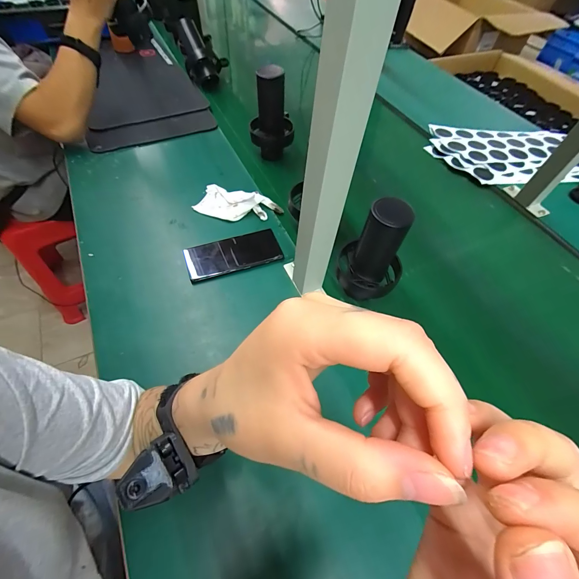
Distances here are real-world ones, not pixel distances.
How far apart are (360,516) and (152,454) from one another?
0.844 ft

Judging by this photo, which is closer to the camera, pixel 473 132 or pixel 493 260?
pixel 493 260

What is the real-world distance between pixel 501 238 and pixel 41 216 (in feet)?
3.76

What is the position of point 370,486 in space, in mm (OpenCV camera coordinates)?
(25, 61, 93)

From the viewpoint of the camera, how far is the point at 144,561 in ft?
1.01

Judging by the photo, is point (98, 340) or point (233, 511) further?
point (98, 340)

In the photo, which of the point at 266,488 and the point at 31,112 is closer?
the point at 266,488

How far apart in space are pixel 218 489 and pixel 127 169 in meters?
0.61

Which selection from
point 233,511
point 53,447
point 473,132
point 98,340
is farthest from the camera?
point 473,132

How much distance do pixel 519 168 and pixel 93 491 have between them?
1010 mm

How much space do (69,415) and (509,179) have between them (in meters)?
0.88

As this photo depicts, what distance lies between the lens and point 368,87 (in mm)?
239

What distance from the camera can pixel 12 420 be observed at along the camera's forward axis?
204mm

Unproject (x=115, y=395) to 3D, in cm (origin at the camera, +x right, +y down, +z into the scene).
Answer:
(-16.1, 9.9, 27.7)

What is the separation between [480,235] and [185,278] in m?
0.57

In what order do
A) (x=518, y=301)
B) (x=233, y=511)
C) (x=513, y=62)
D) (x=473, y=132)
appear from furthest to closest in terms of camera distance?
(x=513, y=62) > (x=473, y=132) > (x=518, y=301) > (x=233, y=511)

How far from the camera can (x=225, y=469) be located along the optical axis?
36.6 centimetres

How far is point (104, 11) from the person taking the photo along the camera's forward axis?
580mm

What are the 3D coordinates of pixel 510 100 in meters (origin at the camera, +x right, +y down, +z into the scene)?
(0.789, -0.674, 1.066)

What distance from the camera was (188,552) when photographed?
0.32 m

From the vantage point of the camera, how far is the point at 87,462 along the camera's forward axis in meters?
0.25

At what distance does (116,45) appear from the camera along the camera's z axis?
844 mm

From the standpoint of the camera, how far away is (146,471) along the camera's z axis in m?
0.18
